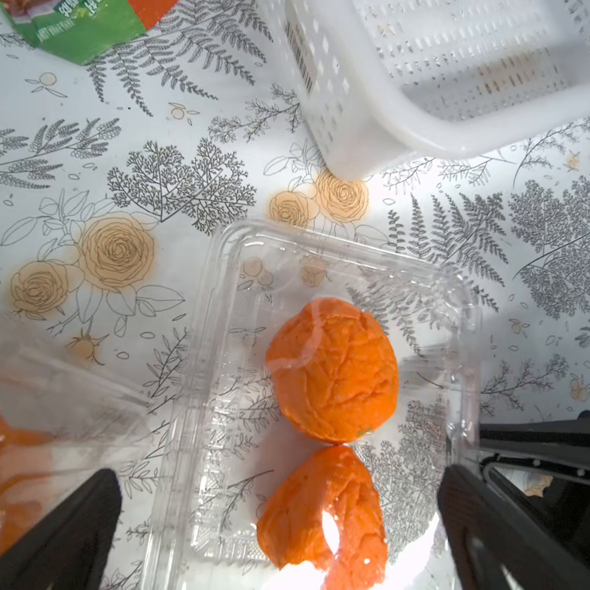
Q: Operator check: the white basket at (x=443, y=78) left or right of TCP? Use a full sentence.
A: With respect to the fingers, the white basket at (x=443, y=78) is located on the right.
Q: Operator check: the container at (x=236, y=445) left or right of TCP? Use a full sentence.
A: With respect to the fingers, the container at (x=236, y=445) is located on the left.
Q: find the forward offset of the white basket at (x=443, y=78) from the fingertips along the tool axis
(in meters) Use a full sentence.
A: In the pointing direction, the distance still to close between the jaws and the white basket at (x=443, y=78) is 0.242 m.
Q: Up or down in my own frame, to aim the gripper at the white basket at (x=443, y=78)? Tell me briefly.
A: Shift up.
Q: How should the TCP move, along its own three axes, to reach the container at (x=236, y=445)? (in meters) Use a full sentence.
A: It's 0.022 m to the left, 0.065 m down and 0.066 m forward in the gripper's frame.
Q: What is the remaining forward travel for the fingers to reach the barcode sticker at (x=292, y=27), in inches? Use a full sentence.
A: Along the tool axis, the barcode sticker at (x=292, y=27) sits beyond the tool tip by 6.1 in.
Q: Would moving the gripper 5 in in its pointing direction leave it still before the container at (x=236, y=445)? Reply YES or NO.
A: NO.
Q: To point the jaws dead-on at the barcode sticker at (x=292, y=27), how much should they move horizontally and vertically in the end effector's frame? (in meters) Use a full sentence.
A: Move the gripper 0.009 m to the right and 0.126 m up.
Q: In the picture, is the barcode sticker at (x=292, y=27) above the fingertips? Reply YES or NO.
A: YES.
